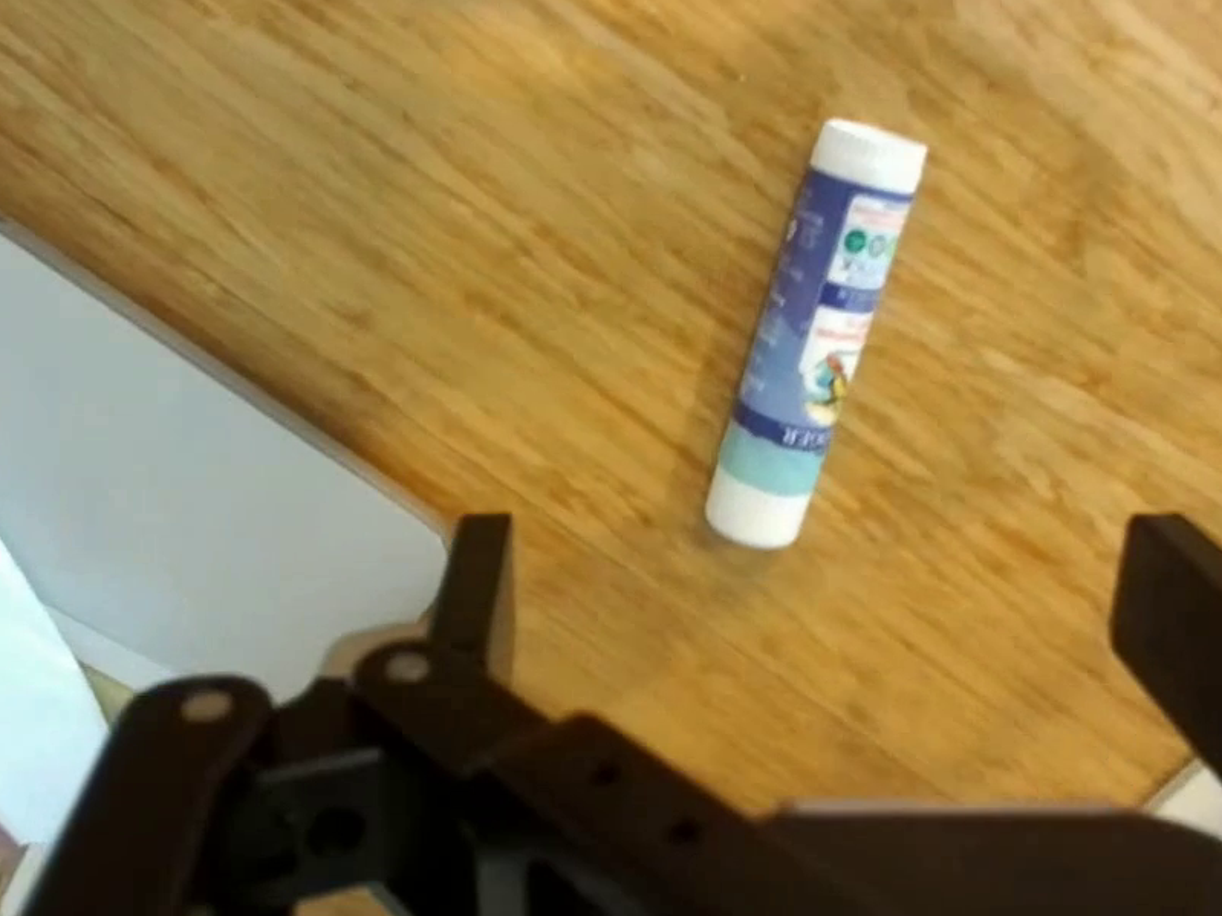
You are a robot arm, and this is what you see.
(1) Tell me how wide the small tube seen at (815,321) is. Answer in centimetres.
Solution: 2.4
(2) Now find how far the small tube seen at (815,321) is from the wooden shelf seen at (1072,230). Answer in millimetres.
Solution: 60
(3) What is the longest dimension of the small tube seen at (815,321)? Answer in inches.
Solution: 4.0
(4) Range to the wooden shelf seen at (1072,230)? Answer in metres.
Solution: 0.247
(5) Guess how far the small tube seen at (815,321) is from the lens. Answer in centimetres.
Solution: 25.0
